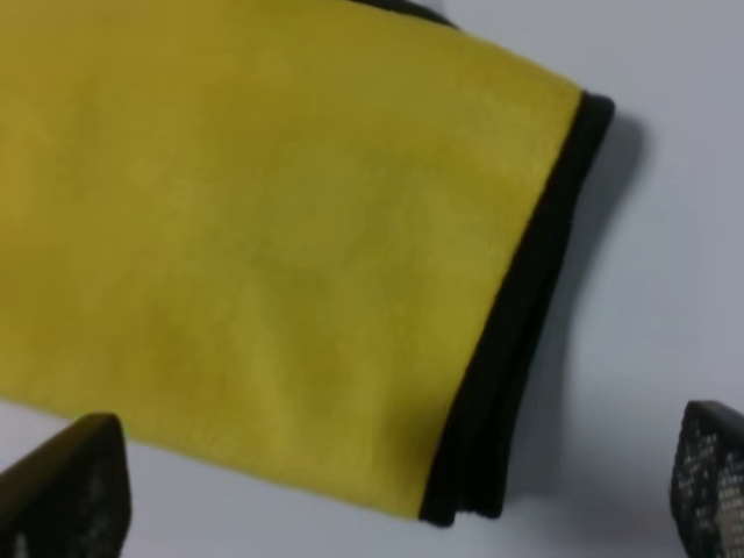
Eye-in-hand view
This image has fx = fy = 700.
[request] left/right + up/down from the gripper axis to the towel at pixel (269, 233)
(in centimeters)
[reply] 3.2 left; 1.2 up
[request] Measured only along the gripper's pointing direction, how far away from the fingertips is the towel? (in centimeters) Leave out the unit.
[reply] 8.7
